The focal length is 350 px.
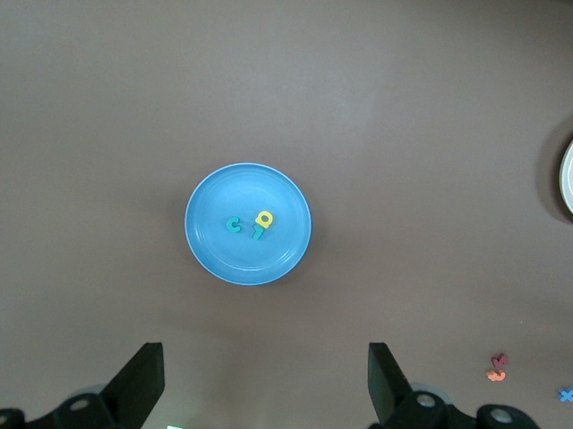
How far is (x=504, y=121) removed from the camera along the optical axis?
21.30 inches

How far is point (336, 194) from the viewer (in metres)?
0.562

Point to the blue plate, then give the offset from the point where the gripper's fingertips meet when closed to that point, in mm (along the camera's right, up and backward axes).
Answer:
(206, 255), offset (-125, 2, -404)

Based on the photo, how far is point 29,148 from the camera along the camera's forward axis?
54.1 centimetres

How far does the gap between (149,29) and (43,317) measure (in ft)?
1.684

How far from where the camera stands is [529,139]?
1.795 feet

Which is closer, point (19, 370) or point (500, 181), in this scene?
point (500, 181)

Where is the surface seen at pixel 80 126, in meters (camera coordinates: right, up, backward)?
(-0.325, 0.143, -0.535)

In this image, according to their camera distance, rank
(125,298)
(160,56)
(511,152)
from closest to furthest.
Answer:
(160,56) < (511,152) < (125,298)

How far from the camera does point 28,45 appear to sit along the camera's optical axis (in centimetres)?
51.0

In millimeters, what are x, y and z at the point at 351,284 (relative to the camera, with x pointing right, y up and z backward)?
(106, -114, -595)

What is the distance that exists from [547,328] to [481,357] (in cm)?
12.7

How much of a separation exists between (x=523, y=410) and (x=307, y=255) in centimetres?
51.8

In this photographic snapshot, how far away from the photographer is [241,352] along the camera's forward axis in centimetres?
61.9

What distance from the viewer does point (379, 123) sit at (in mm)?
539

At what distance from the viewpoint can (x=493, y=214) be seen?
57.2 cm

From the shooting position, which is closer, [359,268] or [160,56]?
[160,56]

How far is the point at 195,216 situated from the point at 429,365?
0.495 meters
